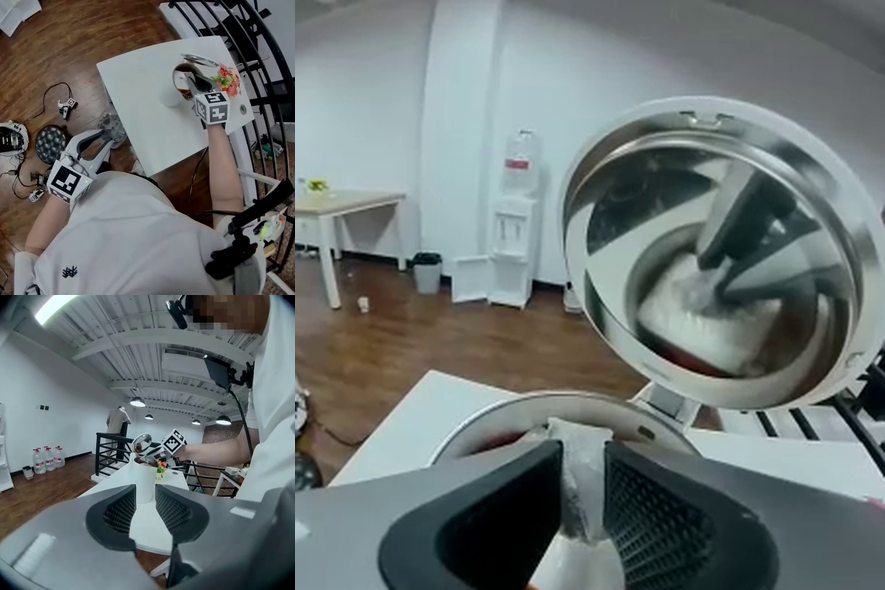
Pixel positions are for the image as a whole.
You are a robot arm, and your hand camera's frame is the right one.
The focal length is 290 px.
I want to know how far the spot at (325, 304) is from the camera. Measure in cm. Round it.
The estimated depth of the spot at (325, 304) from the camera is 185 cm.
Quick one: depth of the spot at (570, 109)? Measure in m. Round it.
The spot at (570, 109) is at a depth of 2.09 m.
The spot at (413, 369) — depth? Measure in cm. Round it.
From the viewpoint of this photo, the spot at (413, 369) is 147 cm away.
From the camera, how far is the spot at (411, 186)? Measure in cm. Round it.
The spot at (411, 186) appears at a camera distance of 240 cm.
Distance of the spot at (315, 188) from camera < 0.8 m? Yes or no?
No
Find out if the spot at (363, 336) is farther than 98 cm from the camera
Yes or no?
Yes
